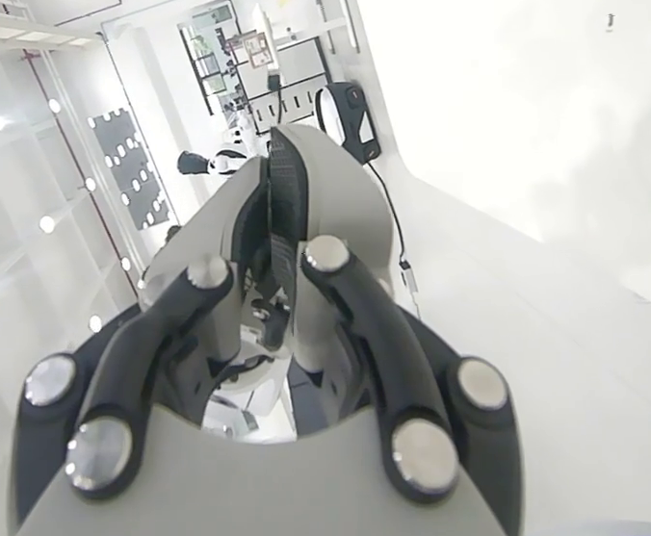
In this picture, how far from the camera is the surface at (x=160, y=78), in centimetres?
It's roughly 649.6 centimetres from the lens.
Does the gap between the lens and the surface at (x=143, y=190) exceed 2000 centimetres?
no
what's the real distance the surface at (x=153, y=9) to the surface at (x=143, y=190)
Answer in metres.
Estimated: 3.215 metres.
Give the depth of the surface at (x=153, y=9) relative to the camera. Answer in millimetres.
About 5920 millimetres from the camera.
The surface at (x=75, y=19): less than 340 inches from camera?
yes
